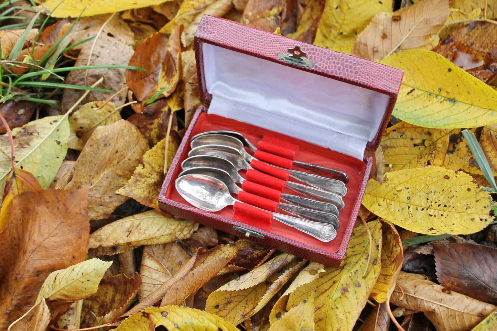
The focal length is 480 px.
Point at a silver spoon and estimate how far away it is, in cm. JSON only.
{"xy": [223, 198], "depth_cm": 35.1}
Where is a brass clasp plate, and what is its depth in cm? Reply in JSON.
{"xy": [296, 57], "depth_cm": 29.7}
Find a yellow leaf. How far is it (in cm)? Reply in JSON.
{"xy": [430, 201], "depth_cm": 32.0}
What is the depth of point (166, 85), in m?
0.370
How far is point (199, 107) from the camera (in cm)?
36.7
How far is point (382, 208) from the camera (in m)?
0.335
